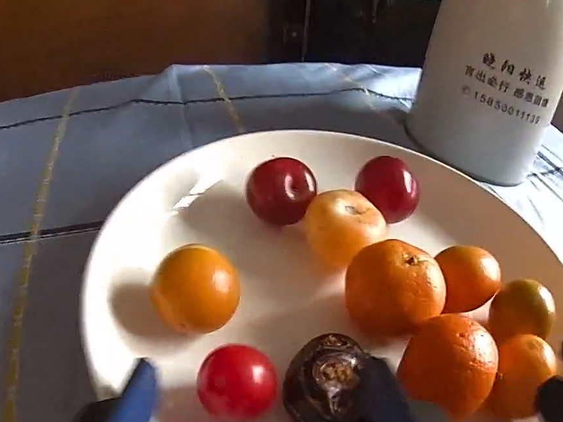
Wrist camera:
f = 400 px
If a laser pointer's dot moved from the red tomato at <236, 385> to the tall white thermos jug on a screen displaying this picture, would it travel right or left? Right
Which side of centre, left or right, is the only one the tall white thermos jug is present in? Right
To get the tall white thermos jug sharp after focusing on the red tomato at <236, 385>, would the focus have to move farther out? Yes
If the picture were reflected across its vertical centre line, is the red tomato at <236, 385> then to the right or left of the bright orange at <449, 365>? Right
Looking from the bottom of the picture upward, is the tall white thermos jug seen later than the bright orange at <449, 365>? Yes
Moving your eyes upward from the bottom of the picture, which do you hit first: the tall white thermos jug or the red tomato at <236, 385>? The red tomato
